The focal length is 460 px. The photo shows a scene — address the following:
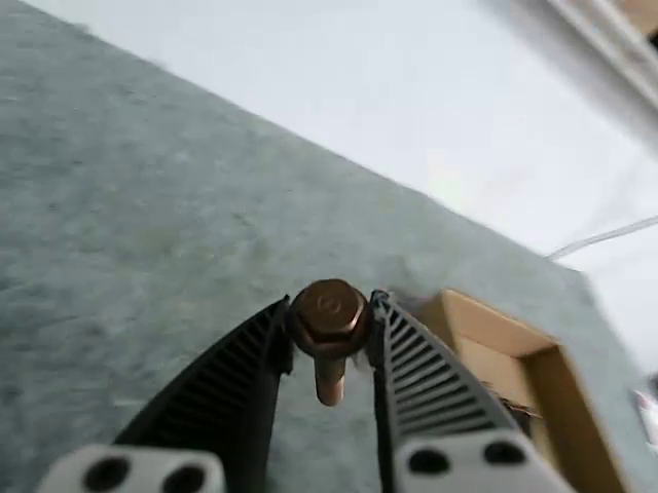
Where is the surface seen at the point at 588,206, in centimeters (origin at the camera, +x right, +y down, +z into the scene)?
(36.2, -5.6, 64.9)

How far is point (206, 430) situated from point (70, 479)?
22 mm

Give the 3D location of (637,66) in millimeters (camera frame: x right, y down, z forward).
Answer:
(323, -189, 484)

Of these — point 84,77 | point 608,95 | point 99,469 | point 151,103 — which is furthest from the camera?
point 608,95

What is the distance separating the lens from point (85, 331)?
0.229m

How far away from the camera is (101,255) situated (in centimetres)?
26.2

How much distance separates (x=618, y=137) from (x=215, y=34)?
0.482m

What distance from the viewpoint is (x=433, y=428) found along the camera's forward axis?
0.262ft

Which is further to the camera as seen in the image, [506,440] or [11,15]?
[11,15]

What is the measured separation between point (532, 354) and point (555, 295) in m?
0.229

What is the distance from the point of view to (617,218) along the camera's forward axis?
2.221 ft

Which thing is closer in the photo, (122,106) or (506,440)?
(506,440)

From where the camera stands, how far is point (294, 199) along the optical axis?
41.6cm

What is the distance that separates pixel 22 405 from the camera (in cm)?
19.2

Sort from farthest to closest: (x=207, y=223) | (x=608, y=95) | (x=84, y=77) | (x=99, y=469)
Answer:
(x=608, y=95)
(x=84, y=77)
(x=207, y=223)
(x=99, y=469)

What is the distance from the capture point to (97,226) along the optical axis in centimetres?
27.4

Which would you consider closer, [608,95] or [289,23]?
[289,23]

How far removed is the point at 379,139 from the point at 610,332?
45.6cm

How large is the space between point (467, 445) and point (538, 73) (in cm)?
50.2

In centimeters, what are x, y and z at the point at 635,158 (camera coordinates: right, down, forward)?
(39.5, -11.4, 59.7)

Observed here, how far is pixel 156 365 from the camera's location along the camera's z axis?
239mm

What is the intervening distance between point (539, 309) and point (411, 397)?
1.790ft

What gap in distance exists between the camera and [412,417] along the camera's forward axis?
0.083 meters
